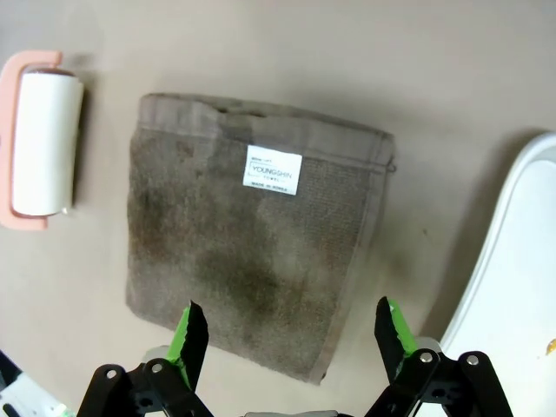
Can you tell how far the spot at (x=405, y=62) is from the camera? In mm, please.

145 millimetres

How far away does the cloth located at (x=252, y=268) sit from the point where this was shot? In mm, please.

195 millimetres

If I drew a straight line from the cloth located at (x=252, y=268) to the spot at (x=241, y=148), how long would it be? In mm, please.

74 millimetres

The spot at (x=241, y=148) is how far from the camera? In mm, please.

174 millimetres

